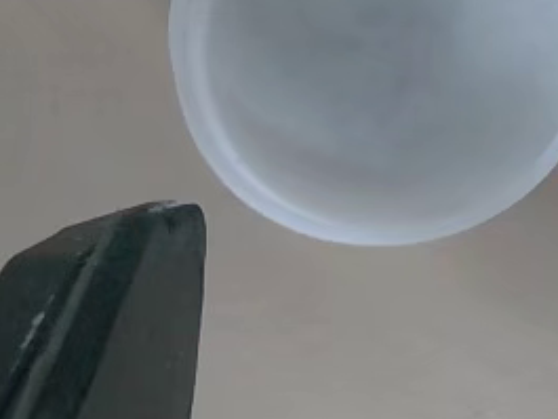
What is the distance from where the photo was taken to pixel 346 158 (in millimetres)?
141

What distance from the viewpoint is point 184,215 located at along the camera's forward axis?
95mm

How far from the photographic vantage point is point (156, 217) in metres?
0.09

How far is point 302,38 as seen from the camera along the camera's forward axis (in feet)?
0.47

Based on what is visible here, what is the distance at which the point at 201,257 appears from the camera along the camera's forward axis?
102mm

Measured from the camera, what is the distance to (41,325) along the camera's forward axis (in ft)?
0.23

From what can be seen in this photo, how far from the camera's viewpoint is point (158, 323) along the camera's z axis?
84 mm
